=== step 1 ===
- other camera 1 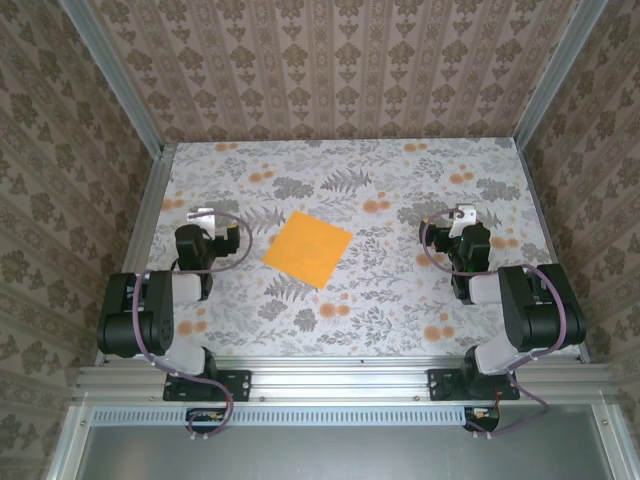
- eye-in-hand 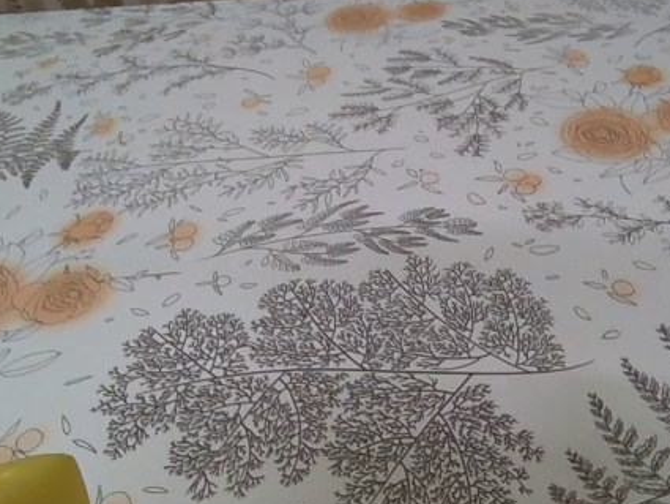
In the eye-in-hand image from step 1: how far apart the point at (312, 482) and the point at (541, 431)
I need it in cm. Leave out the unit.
7.0

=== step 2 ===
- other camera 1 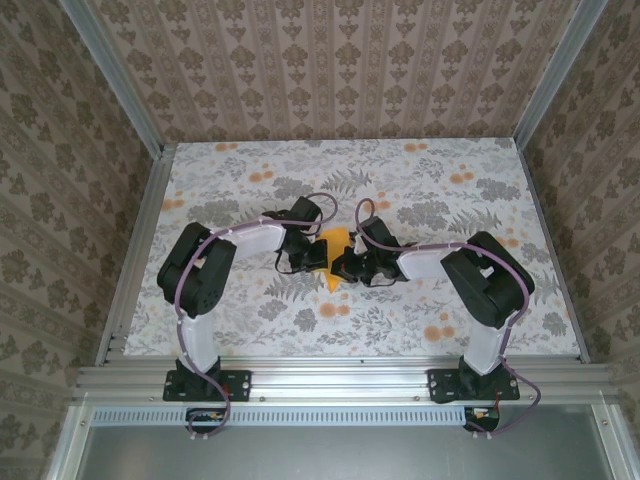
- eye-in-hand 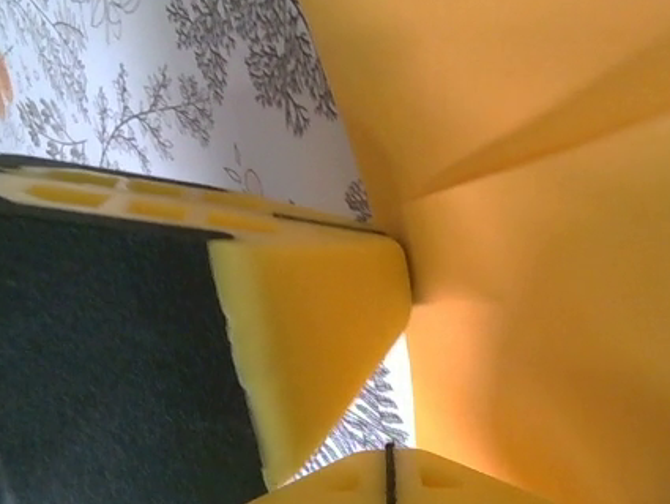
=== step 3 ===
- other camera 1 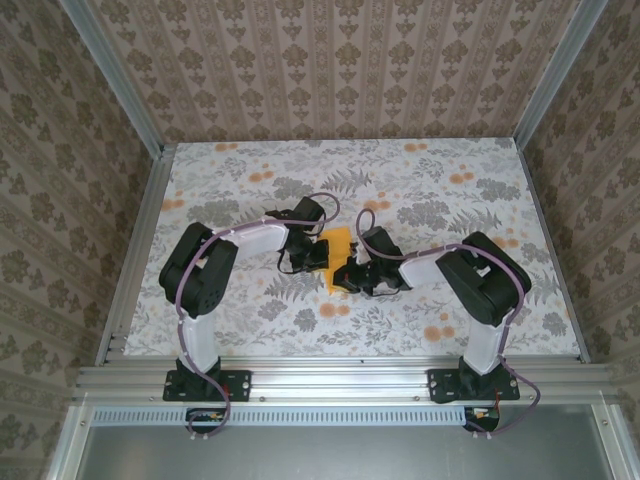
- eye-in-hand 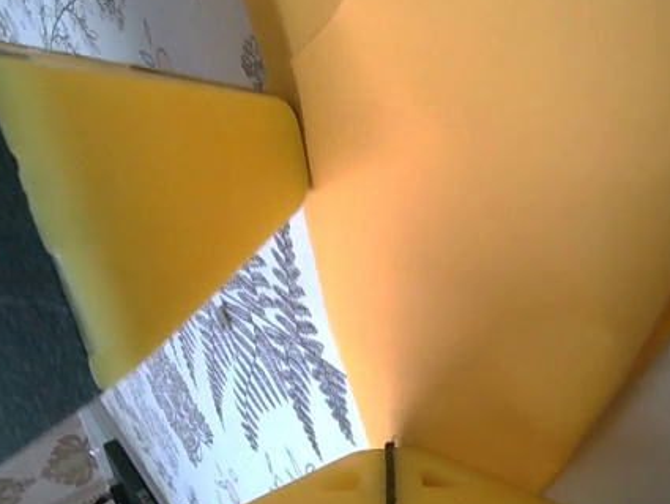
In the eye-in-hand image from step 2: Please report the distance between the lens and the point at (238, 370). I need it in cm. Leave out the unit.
7.8

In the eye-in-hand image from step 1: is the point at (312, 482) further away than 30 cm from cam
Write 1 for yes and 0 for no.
0

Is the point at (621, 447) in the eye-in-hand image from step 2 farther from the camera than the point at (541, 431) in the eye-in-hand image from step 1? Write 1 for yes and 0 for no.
0

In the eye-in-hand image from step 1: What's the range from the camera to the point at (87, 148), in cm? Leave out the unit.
32.1

